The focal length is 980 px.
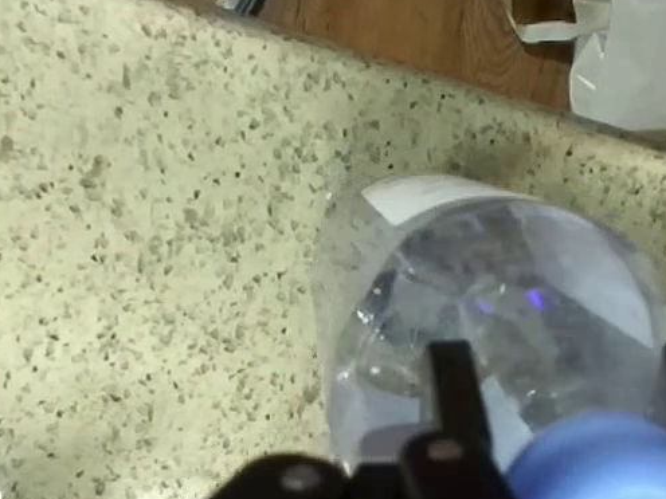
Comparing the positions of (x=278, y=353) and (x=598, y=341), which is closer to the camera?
(x=598, y=341)

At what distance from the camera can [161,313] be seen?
14.65 inches

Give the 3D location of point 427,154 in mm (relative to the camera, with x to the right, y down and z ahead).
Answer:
(36, -36, 375)

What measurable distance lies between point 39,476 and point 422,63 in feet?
2.942

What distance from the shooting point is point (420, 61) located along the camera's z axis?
1189 millimetres

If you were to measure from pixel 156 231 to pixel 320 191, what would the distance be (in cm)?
6.2

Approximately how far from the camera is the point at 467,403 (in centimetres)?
14.2

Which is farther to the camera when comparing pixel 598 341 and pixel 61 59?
pixel 61 59

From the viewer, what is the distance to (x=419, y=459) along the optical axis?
123 mm

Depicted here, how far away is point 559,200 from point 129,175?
0.534 feet

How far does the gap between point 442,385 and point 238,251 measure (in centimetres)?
23.1

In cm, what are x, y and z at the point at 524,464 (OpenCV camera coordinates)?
(2.7, 3.1, 13.6)

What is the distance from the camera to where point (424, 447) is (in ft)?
0.412

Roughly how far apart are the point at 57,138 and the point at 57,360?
0.266ft

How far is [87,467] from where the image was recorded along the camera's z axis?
377 mm

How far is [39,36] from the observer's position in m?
0.354

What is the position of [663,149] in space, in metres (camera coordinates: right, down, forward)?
(0.132, -0.040, 0.389)

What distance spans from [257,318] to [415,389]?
0.201 metres

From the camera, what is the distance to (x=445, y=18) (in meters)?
1.189

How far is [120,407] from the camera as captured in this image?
0.375 meters
